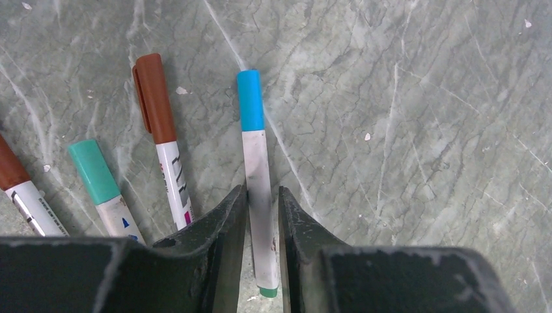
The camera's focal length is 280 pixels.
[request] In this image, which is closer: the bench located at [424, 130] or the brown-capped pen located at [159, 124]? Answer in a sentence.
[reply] Between the bench located at [424, 130] and the brown-capped pen located at [159, 124], the lens is nearest to the brown-capped pen.
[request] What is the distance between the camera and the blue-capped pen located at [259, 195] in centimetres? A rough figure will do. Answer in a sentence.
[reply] The photo places the blue-capped pen located at [259, 195] at a depth of 15 cm.
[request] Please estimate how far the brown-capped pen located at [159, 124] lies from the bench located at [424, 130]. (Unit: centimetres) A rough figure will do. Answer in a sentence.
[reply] Taking depth into account, the brown-capped pen located at [159, 124] and the bench located at [424, 130] are 15 cm apart.
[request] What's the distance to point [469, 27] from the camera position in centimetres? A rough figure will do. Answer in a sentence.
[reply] Point [469, 27] has a depth from the camera of 17 cm.
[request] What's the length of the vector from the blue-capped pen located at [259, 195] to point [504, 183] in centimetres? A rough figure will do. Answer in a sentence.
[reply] The distance of the blue-capped pen located at [259, 195] from point [504, 183] is about 17 cm.
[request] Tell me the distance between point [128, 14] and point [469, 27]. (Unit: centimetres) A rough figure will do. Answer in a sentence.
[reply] Measured point to point, point [128, 14] and point [469, 27] are 20 cm apart.
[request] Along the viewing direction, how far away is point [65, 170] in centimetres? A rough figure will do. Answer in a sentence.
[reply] The distance from the camera to point [65, 170] comes out to 14 cm.
